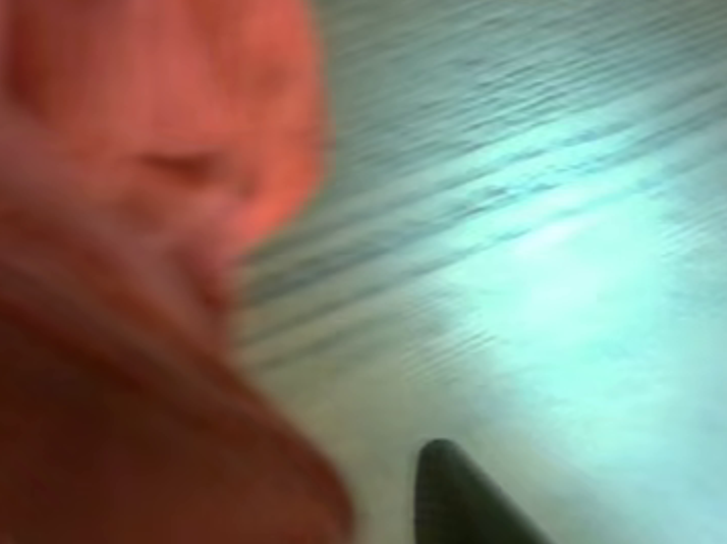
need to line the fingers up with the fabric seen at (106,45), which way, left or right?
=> Left
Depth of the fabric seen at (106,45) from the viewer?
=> 11.4 centimetres
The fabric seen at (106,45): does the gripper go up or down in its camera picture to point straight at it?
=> Up
